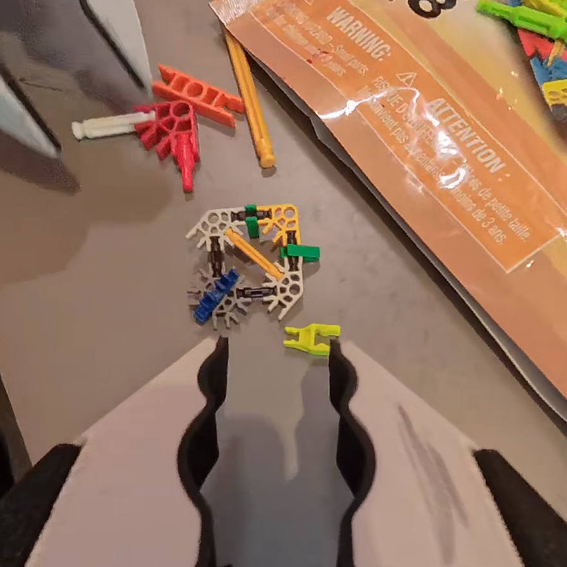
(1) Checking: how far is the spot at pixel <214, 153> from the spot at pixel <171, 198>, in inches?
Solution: 1.0 inches
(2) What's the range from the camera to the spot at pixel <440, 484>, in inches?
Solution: 3.2 inches
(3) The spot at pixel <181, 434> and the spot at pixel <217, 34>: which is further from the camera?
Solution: the spot at pixel <217, 34>
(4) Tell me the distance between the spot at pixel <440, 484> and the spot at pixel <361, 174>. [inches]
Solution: 5.4 inches
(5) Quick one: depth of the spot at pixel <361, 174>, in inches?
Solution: 7.8 inches
